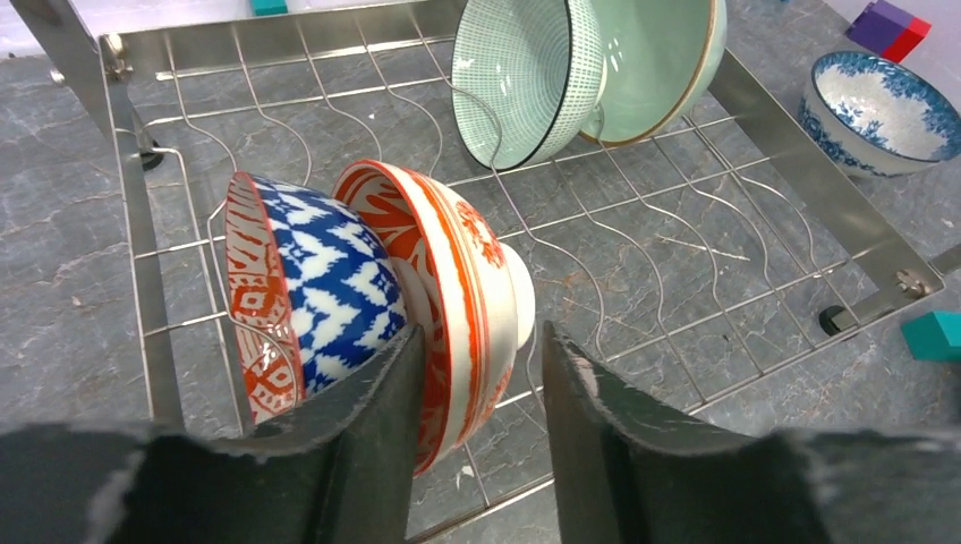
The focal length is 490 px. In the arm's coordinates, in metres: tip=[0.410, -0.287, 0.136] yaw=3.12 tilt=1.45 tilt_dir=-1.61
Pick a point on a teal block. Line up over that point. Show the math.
Teal block: at (932, 333)
Spot straight below the gripper: (481, 334)
Gap right in the image: about 0.306 m
Gap up in the image: about 0.070 m
Image right, in the arm's axes = (cos(yaw), sin(yaw)) = (cos(3.12), sin(3.12)) = (-1.000, 0.022)
Image up, in the arm's axes = (-sin(yaw), cos(yaw)) = (-0.022, -1.000)
Move = gap right * image right + gap up * image up = 0.306 * (-1.000, 0.022) + 0.070 * (-0.022, -1.000) = (-0.308, -0.063) m
Goal = tip + move = (0.410, -0.287) + (-0.308, -0.063) = (0.102, -0.350) m
Distance to move = sqrt((-0.308)^2 + (-0.063)^2) = 0.314 m
Lined up before the move (within 0.02 m)? 0.314 >= 0.02, so no
